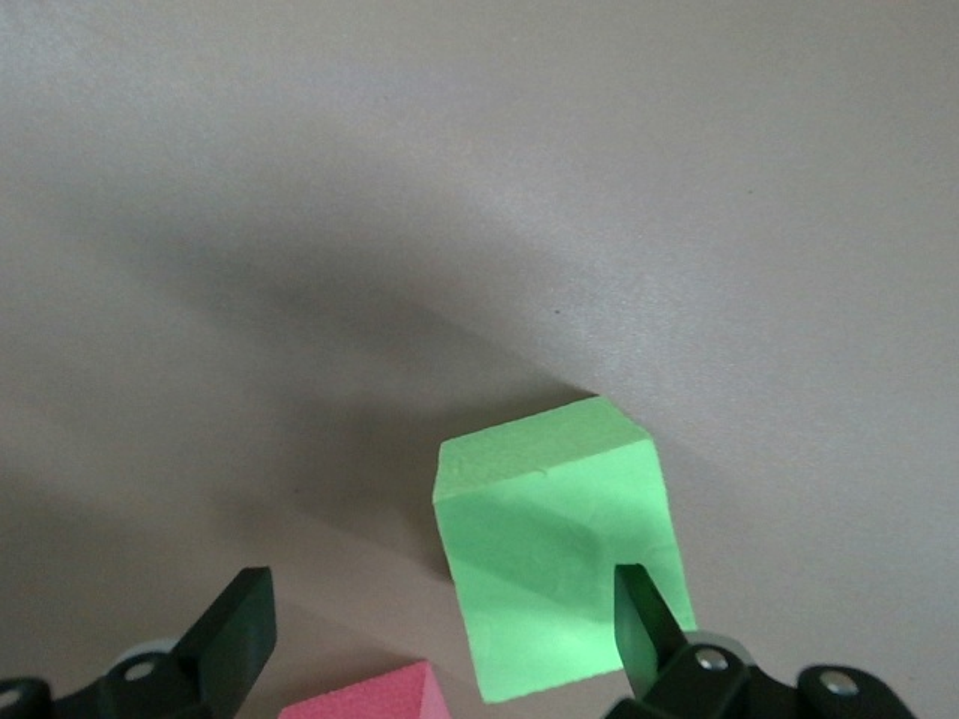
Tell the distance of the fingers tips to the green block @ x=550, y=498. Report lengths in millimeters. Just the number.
42
